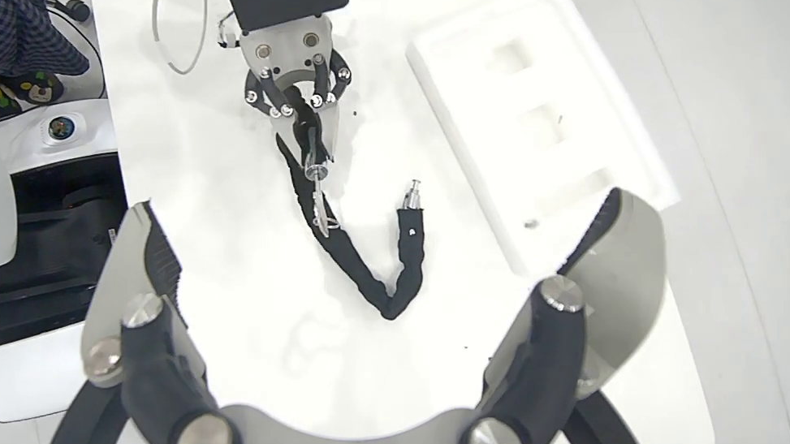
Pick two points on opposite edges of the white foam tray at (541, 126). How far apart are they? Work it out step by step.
Physical size ≈ 21.7 cm
Edge pixels: (461, 165), (620, 83)
Apparent size = sqrt((620 - 461)^2 + (165 - 83)^2) = 179 px
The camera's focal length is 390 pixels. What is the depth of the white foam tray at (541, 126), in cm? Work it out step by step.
Distance from the camera = focal length * physical size / apparent size = 390 * 21.7 / 179 = 47.3 cm
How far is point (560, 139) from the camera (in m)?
0.444
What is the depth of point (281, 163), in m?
0.470
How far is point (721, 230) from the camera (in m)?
1.048
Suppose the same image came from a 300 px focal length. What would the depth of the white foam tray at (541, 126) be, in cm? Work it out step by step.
Distance from the camera = focal length * physical size / apparent size = 300 * 21.7 / 179 = 36.4 cm
